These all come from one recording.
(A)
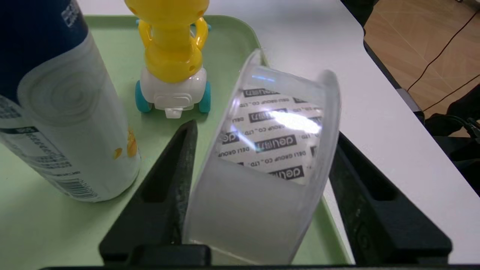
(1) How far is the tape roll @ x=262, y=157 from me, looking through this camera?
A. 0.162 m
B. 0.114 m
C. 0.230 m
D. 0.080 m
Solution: D. 0.080 m
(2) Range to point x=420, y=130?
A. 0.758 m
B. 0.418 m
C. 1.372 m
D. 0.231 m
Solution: D. 0.231 m
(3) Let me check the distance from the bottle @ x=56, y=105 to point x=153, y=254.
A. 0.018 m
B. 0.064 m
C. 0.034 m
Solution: B. 0.064 m
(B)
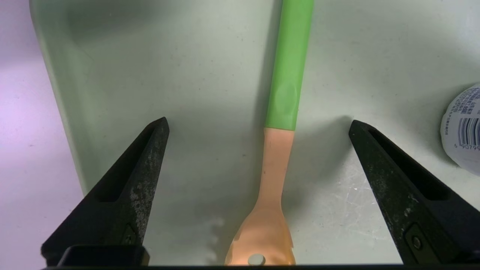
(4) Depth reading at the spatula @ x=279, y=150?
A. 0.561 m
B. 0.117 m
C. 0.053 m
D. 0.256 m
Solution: B. 0.117 m
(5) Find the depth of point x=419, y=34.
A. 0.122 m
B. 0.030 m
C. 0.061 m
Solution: A. 0.122 m
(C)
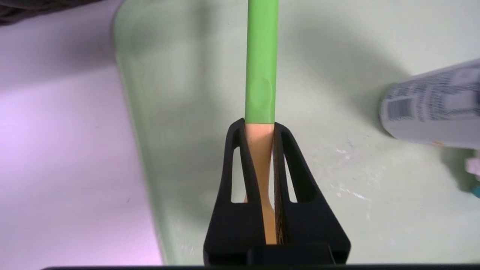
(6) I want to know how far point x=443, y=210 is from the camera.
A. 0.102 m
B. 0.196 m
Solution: B. 0.196 m
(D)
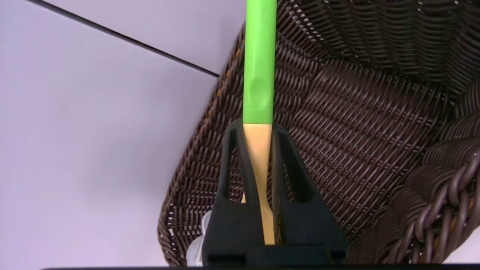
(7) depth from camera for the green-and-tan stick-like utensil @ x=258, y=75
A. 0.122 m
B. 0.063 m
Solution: A. 0.122 m
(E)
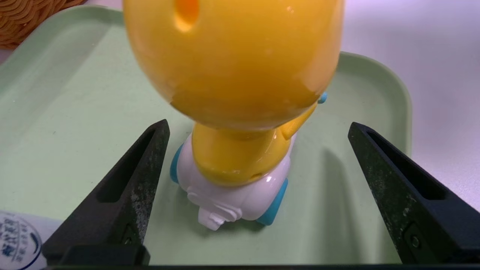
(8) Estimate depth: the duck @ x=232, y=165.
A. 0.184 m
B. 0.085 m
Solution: B. 0.085 m
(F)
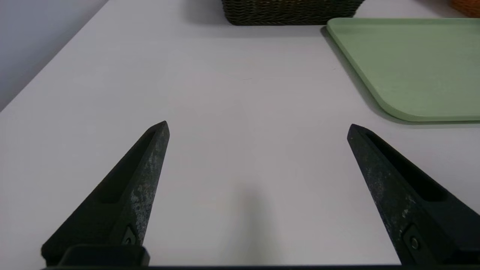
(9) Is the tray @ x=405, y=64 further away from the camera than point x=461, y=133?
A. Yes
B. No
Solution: A. Yes
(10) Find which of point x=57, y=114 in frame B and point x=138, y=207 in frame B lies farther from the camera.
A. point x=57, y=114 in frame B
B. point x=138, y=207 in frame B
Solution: A. point x=57, y=114 in frame B
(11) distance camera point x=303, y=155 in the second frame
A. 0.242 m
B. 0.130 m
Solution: B. 0.130 m
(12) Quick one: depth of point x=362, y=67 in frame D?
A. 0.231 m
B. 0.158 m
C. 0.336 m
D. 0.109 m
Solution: A. 0.231 m
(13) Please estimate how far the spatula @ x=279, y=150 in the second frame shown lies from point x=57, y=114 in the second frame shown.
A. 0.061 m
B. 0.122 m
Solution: B. 0.122 m
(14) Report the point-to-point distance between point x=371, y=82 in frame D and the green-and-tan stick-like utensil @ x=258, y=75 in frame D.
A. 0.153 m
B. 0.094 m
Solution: A. 0.153 m
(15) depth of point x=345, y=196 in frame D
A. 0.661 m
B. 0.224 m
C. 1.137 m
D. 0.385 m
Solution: B. 0.224 m
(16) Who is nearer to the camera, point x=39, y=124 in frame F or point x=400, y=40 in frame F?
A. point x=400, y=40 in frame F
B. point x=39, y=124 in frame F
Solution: B. point x=39, y=124 in frame F
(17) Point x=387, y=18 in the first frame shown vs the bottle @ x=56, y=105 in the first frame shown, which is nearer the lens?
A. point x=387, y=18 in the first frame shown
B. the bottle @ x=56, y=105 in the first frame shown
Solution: B. the bottle @ x=56, y=105 in the first frame shown
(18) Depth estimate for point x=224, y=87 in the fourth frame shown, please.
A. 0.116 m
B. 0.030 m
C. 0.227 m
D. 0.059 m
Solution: C. 0.227 m
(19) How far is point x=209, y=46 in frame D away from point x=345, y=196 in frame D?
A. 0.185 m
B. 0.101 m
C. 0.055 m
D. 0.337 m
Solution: A. 0.185 m
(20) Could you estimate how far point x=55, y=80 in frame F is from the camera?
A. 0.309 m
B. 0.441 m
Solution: A. 0.309 m
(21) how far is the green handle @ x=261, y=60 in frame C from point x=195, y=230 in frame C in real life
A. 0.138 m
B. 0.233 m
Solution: A. 0.138 m
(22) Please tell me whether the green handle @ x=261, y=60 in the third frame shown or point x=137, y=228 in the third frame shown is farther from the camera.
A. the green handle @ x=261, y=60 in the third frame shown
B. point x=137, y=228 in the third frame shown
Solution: B. point x=137, y=228 in the third frame shown
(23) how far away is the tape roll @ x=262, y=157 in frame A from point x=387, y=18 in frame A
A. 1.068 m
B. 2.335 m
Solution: B. 2.335 m
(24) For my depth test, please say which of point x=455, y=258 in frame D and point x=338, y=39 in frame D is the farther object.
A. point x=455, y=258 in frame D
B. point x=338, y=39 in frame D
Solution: B. point x=338, y=39 in frame D
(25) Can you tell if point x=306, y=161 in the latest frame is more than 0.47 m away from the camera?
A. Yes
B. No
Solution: B. No
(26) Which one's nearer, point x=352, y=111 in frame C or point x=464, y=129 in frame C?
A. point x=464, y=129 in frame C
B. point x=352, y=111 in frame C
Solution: A. point x=464, y=129 in frame C
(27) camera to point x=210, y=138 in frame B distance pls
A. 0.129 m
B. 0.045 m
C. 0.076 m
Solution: A. 0.129 m
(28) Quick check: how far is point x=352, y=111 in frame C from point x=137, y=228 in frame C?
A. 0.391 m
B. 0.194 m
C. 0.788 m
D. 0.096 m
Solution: B. 0.194 m
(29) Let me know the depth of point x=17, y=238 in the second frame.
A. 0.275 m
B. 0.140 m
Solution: B. 0.140 m
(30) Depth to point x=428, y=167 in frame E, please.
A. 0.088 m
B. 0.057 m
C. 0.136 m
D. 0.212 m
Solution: C. 0.136 m
